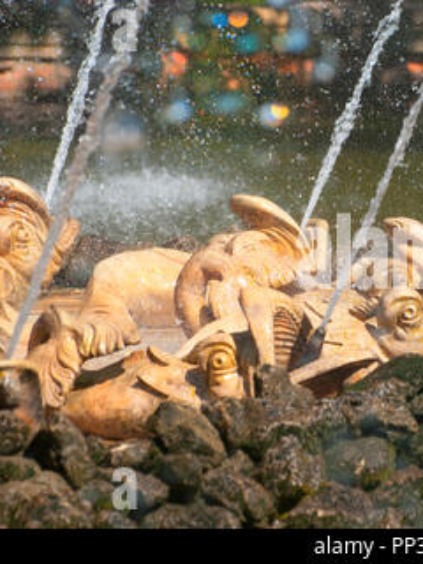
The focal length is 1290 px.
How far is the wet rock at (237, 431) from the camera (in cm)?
427.0
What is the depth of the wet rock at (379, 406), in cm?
440.6
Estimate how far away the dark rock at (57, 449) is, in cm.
405.9
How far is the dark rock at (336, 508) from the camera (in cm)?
398.0
